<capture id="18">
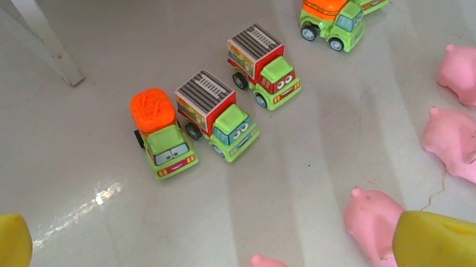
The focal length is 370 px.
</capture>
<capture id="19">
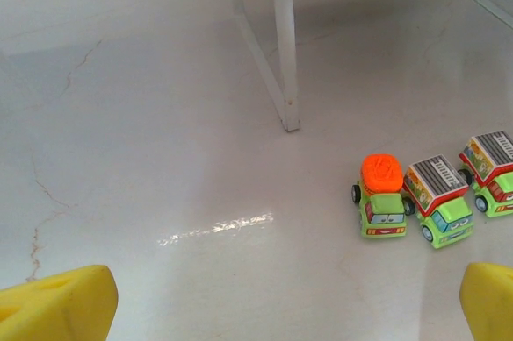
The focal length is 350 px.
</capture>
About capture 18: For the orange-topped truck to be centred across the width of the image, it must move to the right.
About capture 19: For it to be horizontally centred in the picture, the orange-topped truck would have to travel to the left.
